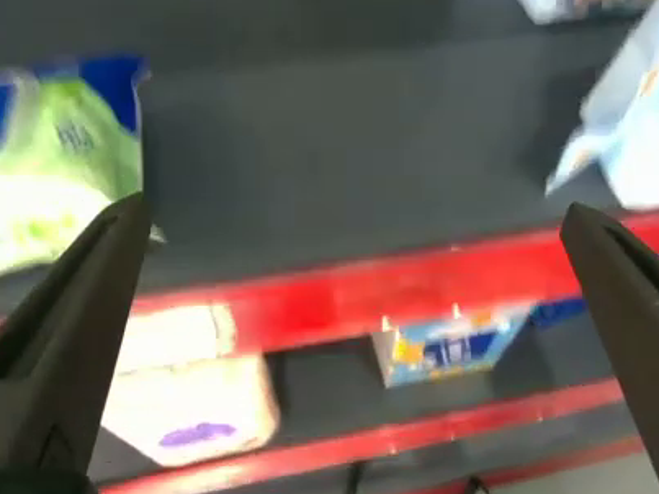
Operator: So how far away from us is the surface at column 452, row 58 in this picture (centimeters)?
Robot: Around 32.8 cm.
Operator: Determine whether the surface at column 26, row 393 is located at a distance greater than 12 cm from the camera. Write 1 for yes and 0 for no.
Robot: 0
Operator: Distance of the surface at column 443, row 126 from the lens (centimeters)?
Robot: Around 30.2 cm.
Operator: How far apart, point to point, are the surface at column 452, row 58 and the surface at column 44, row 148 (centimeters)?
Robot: Around 23.1 cm.
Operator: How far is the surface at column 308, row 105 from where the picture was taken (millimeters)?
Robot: Around 312 mm.
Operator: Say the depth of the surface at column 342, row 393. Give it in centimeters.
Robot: Around 64.3 cm.
